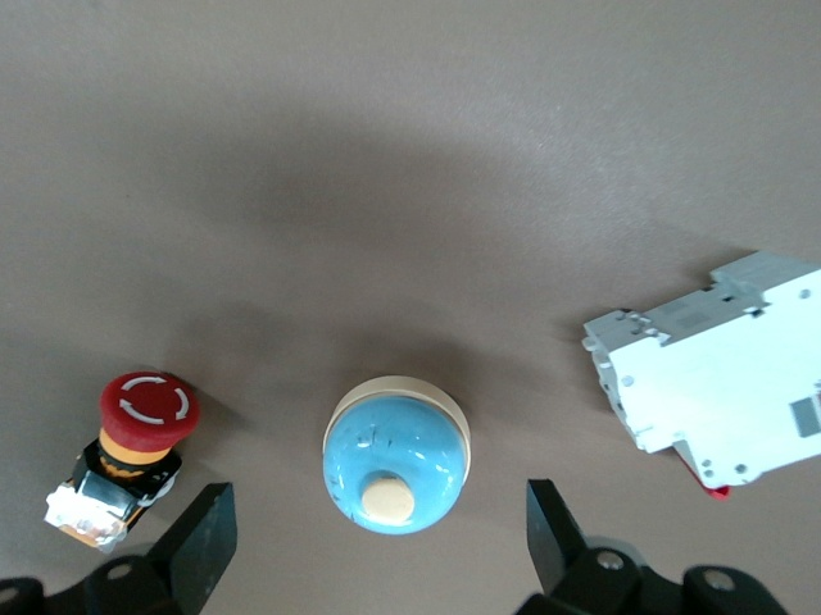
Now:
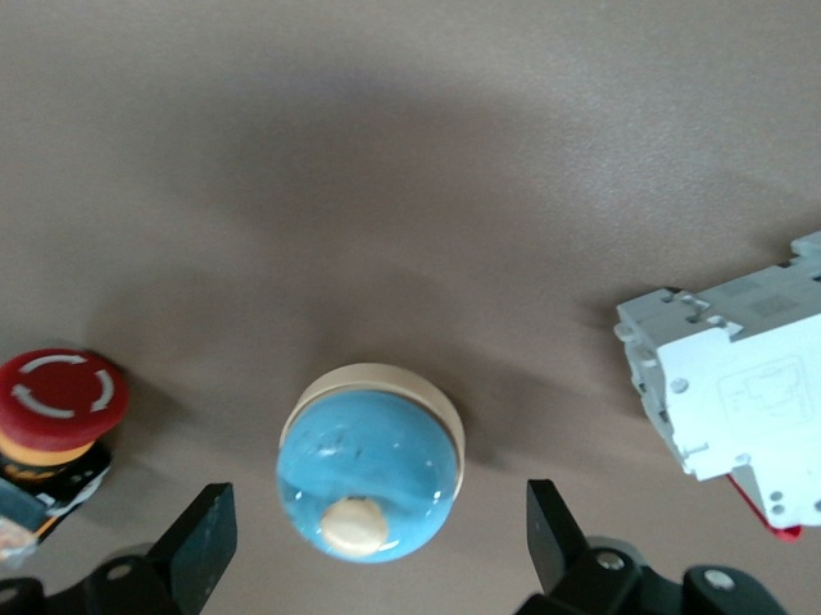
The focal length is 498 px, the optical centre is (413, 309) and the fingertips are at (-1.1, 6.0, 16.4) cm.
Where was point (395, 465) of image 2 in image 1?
[417, 452]
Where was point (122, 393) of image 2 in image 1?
[195, 407]
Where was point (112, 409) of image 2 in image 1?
[189, 418]
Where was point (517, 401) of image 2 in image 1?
[511, 401]
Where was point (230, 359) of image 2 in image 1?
[281, 376]
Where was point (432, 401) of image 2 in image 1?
[444, 403]
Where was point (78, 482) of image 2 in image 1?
[159, 480]
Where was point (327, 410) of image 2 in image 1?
[362, 412]
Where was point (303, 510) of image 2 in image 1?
[346, 492]
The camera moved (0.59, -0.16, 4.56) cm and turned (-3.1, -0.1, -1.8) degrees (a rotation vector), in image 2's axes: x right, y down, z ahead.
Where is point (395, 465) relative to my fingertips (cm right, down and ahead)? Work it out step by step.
Same point in image 1: (417, 452)
Lens distortion: small
With the camera's turn undone = (417, 452) rotated by (3.1, 0.1, 1.8) degrees = (414, 423)
Shift in y = 423 - 465 = -42 px
Pixels from centre = 423 - 309 = 114 px
Depth = (focal length × move down - pixels from centre × move ahead) / shift = (498 × (-0.16) - 114 × 4.56) / (-42) = (-79.68 - 519.84) / (-42) = -599.52 / (-42) = 14.3 cm
Right of the camera = (x - centre x) × depth / focal length = (395 - 413) × 14.3 / 498 = -0.5 cm
Down from the camera = (y - centre y) × depth / focal length = (465 - 309) × 14.3 / 498 = 4.5 cm
From the fingertips = (right, down, depth) - fingertips = (-0.5, 4.5, 14.3) - (-1.1, 6.0, 16.4) = (0.6, -1.5, -2.1) cm
Would the fingertips close on that exact spot? maybe
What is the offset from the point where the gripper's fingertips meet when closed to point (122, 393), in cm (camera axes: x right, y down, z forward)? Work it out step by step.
Same point in image 1: (195, 407)
Lens distortion: small
With the camera's turn undone = (195, 407) rotated by (3.1, 0.1, 1.8) degrees = (195, 372)
Shift in x = 195 - 122 = 73 px
Pixels from centre = 195 - 413 = -218 px
Depth = (focal length × move right - pixels from centre × move ahead) / shift = (498 × 0.59 - (-218) × 4.56) / 73 = (293.82 - (-994.08)) / 73 = 1287.9 / 73 = 17.6 cm
Right of the camera ≈ -10.4 cm
Down from the camera ≈ 3.0 cm
From the fingertips = (right, down, depth) - fingertips = (-10.4, 3.0, 17.6) - (-1.1, 6.0, 16.4) = (-9.3, -3.0, 1.2) cm
Would the fingertips close on that exact spot? no
